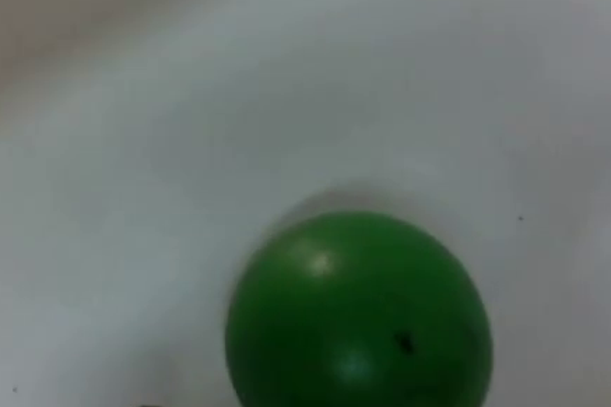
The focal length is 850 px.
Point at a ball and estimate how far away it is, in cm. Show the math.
Pixel: (361, 344)
Opposite edges: (225, 346), (491, 346)
Apparent size = 491 − 225 = 266 px
Actual size ≈ 4.1 cm
Distance from the camera = focal length × actual size ÷ apparent size = 850 × 4.1 ÷ 266 = 13.1 cm
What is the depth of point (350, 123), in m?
0.172
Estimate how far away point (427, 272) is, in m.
0.129
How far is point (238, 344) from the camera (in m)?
0.134
